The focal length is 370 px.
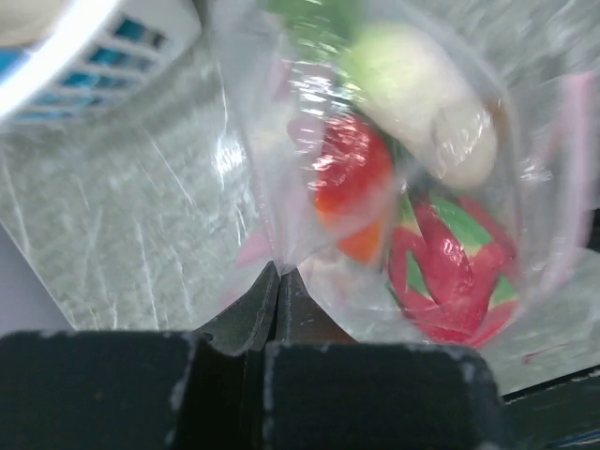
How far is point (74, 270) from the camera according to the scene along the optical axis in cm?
37.5

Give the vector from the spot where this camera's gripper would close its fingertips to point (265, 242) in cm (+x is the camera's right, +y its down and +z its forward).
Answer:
(-2.5, -0.4, 19.6)

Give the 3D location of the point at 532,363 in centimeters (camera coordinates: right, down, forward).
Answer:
(22.5, 13.0, 34.8)

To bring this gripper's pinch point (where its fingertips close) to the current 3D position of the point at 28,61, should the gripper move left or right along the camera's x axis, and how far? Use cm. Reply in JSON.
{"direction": "left", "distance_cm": 11.8}

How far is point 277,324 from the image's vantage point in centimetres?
8.9

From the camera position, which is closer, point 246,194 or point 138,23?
point 138,23

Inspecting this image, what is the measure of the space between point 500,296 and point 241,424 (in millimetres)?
220

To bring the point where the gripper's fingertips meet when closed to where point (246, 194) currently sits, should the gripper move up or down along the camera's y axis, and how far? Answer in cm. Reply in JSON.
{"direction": "up", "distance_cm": 4.8}

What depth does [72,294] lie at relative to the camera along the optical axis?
0.38m

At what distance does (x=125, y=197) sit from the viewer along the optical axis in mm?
350

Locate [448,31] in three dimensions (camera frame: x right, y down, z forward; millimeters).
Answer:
(118, -155, 286)

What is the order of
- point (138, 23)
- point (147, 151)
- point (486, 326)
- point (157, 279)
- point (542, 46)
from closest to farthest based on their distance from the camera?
point (138, 23) < point (486, 326) < point (542, 46) < point (147, 151) < point (157, 279)

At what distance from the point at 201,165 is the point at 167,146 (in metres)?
0.04

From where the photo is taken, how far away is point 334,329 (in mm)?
83

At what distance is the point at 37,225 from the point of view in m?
0.37

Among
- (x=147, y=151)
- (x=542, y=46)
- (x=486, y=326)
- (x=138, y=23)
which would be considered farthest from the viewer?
(x=147, y=151)

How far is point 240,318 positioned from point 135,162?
0.980ft

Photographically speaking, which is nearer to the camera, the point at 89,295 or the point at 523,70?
the point at 523,70

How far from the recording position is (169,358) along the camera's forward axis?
0.107 ft

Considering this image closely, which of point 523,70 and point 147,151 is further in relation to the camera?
point 147,151

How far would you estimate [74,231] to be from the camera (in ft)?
1.20

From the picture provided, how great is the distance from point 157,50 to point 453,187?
0.744ft

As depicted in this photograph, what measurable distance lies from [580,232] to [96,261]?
0.42 m

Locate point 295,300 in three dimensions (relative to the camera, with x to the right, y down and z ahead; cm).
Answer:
(-0.1, 2.0, 10.1)

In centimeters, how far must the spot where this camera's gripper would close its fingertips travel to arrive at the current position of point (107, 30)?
16.1

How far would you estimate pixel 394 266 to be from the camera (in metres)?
0.26

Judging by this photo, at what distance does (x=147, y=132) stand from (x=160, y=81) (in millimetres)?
47
